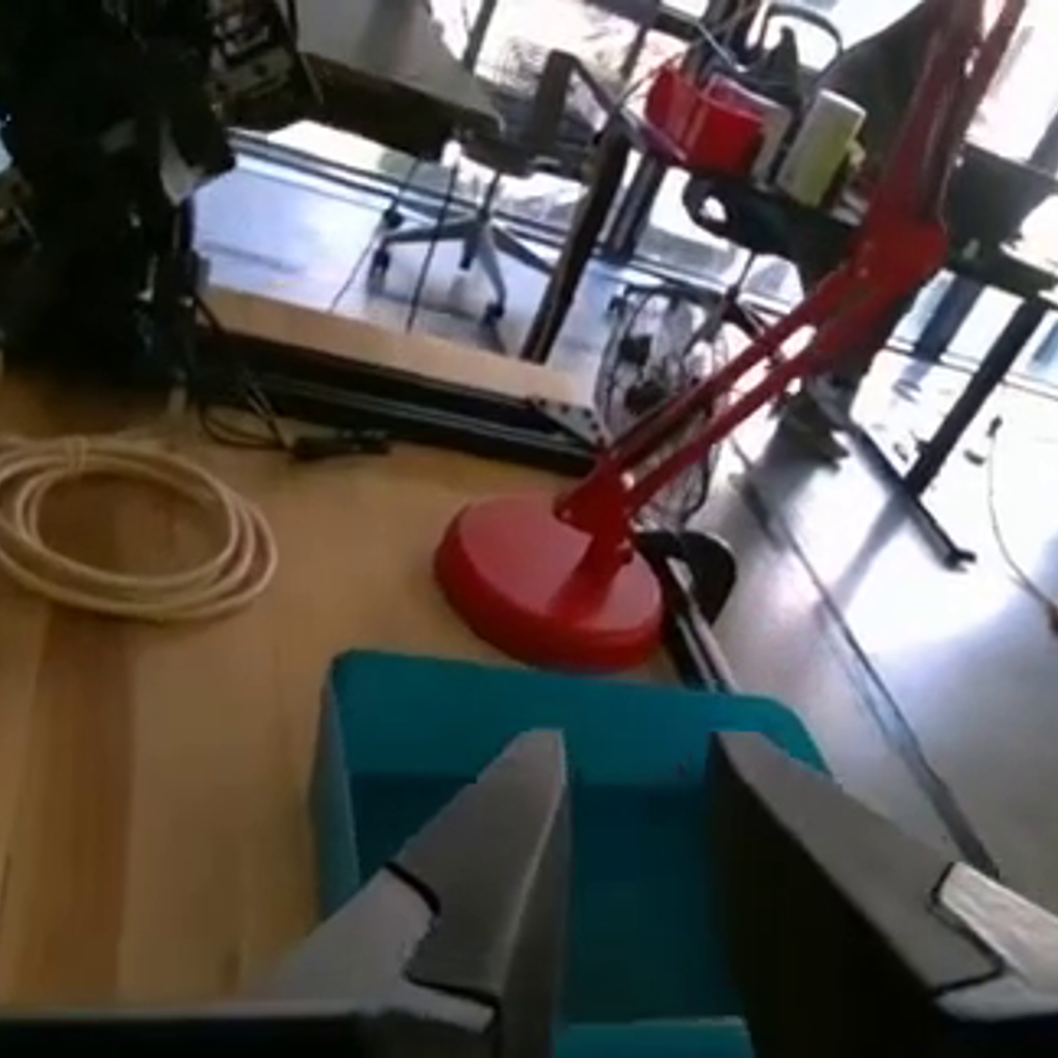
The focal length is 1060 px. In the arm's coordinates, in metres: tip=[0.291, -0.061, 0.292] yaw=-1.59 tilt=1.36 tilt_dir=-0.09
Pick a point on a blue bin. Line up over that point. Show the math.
Blue bin: pixel (422, 716)
Where the gripper would land: below the image
Gap right in the image ≈ 0.020 m
Gap up in the image ≈ 0.307 m
Image right, in the arm's axes = (cos(yaw), sin(yaw)) = (cos(-1.59), sin(-1.59)) = (-0.019, -1.000)
Image up, in the arm's axes = (-sin(yaw), cos(yaw)) = (1.000, -0.019)
Move = gap right × image right + gap up × image up = 0.020 × (-0.019, -1.000) + 0.307 × (1.000, -0.019) = (0.307, -0.026) m
New position = tip + move = (0.291, -0.061) + (0.307, -0.026) = (0.598, -0.087) m
Distance to move = √(0.307² + (-0.026)²) = 0.308 m
Lined up already (within 0.02 m)? 0.308 ≥ 0.02, so no
